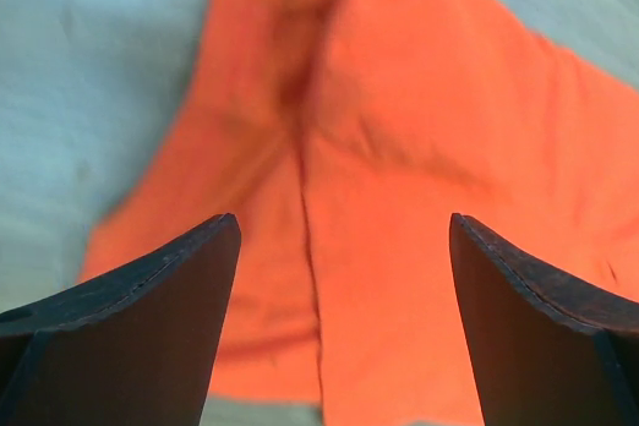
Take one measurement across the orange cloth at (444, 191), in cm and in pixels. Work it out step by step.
True span ~ 21.2 cm
Edges: (303, 400), (548, 40)
Span in pixels = sqrt((548 - 303)**2 + (400 - 40)**2) = 435 px
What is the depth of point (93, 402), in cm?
7.2
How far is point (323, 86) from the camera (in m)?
0.184
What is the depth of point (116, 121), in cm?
18.0
